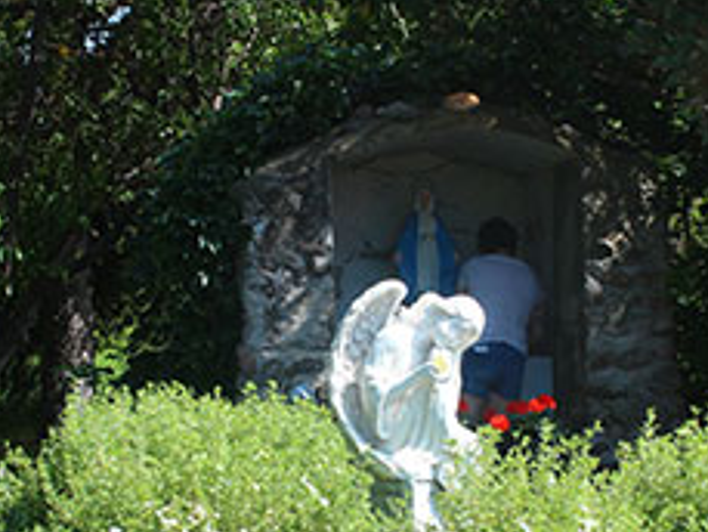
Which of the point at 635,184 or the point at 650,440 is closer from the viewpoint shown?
the point at 650,440

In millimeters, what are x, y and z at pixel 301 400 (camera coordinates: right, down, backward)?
(-275, 705, -8446)

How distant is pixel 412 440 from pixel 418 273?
4.41 m

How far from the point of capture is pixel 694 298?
1141 centimetres

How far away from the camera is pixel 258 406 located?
777cm

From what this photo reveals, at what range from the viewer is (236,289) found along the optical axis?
34.5ft

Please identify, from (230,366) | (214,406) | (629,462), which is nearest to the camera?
(629,462)

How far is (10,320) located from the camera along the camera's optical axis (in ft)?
49.8

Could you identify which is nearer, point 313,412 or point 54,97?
point 313,412

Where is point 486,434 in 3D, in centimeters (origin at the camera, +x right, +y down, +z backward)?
(41, 51, -491)

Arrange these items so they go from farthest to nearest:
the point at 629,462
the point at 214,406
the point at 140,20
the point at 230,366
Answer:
the point at 140,20 > the point at 230,366 > the point at 214,406 > the point at 629,462

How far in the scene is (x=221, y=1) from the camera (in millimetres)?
13923

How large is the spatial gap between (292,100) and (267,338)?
158 centimetres

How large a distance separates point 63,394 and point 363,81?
4.95 metres

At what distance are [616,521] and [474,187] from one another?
723cm

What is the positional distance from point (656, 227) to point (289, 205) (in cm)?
257

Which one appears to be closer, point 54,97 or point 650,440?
point 650,440

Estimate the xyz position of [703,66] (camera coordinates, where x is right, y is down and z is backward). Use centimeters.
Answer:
(189, -107, -889)

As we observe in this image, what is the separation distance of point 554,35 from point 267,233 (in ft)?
7.68

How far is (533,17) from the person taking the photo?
11.0 metres

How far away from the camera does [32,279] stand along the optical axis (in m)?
14.5

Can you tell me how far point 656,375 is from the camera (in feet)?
36.2

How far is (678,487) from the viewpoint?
554 cm
